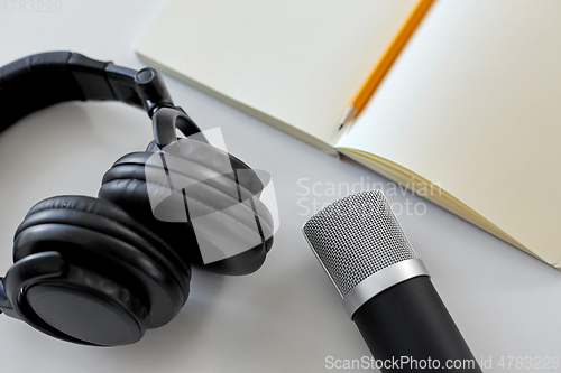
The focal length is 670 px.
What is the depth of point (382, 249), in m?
0.355
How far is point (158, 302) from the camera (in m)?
0.332
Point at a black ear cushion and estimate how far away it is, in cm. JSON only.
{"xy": [106, 225], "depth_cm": 31.4}
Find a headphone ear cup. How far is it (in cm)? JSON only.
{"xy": [99, 272], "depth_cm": 31.5}
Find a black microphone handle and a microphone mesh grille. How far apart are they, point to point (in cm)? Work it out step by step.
Black microphone handle: at (413, 329), depth ≈ 33.7 cm
Microphone mesh grille: at (357, 239), depth ≈ 35.6 cm
Gap in the image plane ≈ 5.1 cm
Depth gap = 35.6 - 33.7 = 1.9 cm
Distance = √(gap in the image plane² + depth gap²) = √(5.1² + 1.9²) = 5.4 cm
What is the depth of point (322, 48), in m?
0.452
